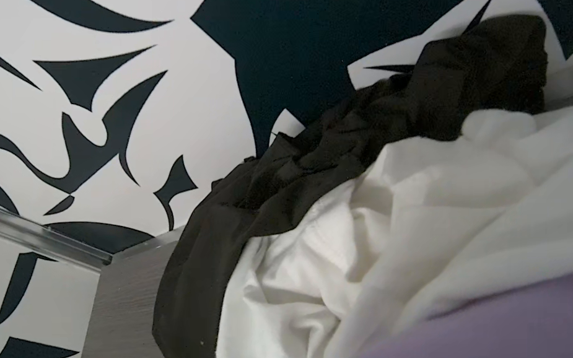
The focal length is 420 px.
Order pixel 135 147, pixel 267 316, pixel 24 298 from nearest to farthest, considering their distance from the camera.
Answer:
pixel 267 316, pixel 135 147, pixel 24 298

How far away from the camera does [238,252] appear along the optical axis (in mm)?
257

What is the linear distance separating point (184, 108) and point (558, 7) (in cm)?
27.6

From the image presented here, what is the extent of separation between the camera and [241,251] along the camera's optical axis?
10.13 inches

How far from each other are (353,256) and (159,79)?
0.229m

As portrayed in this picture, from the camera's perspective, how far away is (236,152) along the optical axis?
43.1 cm

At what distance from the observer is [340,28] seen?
1.015 ft

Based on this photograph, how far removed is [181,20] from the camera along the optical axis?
30.8 cm

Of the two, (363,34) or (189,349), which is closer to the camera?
(189,349)

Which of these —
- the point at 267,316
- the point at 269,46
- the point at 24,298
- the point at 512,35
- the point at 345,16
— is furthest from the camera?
the point at 24,298

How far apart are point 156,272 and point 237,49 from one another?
31.5 cm

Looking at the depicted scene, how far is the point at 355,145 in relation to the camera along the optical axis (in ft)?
0.834

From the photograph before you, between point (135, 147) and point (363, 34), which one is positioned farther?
point (135, 147)

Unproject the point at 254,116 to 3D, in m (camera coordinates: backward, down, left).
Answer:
(-0.387, -0.052, 0.033)

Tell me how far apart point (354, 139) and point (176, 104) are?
19.3 centimetres

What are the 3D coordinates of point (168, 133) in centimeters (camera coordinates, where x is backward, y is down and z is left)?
(-41.4, -4.2, 12.2)

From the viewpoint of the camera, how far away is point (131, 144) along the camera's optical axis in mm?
432

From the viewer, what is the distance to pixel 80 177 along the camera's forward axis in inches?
19.25

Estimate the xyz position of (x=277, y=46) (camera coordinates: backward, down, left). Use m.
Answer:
(-0.324, -0.092, 0.010)

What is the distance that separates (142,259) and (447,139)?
0.446 m

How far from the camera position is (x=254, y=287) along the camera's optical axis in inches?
9.65

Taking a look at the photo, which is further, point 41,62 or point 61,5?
point 41,62

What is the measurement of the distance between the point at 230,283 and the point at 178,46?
18.2 centimetres
